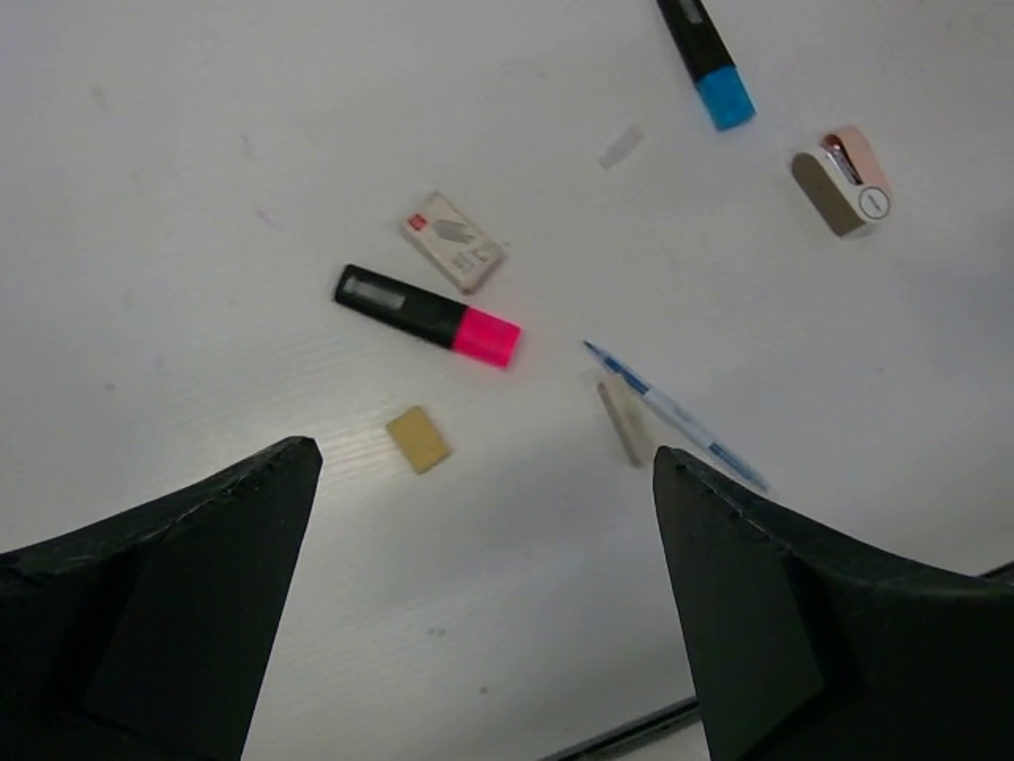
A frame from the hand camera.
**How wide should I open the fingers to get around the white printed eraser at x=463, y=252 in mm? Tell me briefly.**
I'd estimate 31 millimeters.

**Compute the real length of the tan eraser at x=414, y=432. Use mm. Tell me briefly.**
Around 32 millimeters long.

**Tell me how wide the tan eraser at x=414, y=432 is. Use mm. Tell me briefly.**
Approximately 22 millimeters.

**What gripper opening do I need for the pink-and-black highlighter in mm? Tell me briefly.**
It's about 25 millimeters across.

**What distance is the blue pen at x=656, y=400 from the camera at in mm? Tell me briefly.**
Around 364 millimeters.

